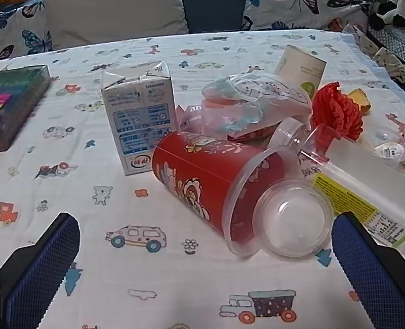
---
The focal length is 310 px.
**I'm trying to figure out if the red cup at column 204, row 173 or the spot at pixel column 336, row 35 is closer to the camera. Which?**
red cup at column 204, row 173

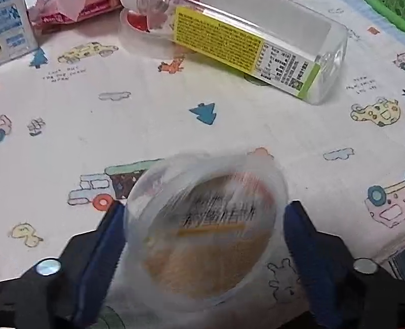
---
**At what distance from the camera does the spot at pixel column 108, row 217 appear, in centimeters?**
10.2

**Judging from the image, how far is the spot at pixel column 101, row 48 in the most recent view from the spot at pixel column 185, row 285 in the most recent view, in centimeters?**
20.5

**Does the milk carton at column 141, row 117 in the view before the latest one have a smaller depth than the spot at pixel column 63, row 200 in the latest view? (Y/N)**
N

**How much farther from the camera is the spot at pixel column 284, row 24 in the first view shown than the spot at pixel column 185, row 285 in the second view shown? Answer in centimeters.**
107.2

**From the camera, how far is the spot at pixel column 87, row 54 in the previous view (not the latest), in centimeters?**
61.7

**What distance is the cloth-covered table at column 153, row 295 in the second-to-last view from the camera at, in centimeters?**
22.5

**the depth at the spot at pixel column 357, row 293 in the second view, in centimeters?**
7.1

